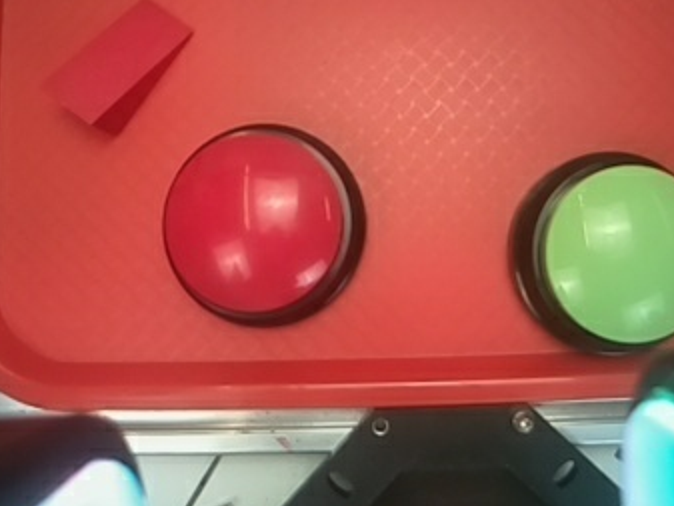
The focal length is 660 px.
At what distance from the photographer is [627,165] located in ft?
0.851

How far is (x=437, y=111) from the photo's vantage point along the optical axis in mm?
293

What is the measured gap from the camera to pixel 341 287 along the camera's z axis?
0.931 feet

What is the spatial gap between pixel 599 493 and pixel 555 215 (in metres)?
0.112

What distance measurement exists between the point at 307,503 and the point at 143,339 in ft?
0.329

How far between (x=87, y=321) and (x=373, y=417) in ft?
0.436

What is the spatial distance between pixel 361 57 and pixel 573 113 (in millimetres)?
100

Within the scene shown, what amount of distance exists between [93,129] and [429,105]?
0.152 m

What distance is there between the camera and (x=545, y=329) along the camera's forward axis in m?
0.285

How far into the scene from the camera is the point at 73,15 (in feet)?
1.003

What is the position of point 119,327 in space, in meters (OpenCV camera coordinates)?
(-0.096, 0.033, 0.299)

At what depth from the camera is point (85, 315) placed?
0.984ft

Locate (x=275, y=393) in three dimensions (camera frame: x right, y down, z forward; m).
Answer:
(-0.026, 0.059, 0.282)

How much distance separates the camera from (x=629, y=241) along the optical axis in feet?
0.827

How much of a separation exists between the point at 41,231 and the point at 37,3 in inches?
4.21

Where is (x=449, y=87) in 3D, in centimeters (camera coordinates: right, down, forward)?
(5.0, -7.5, 29.3)

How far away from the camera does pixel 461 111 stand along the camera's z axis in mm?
292

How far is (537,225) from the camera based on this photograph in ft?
0.873
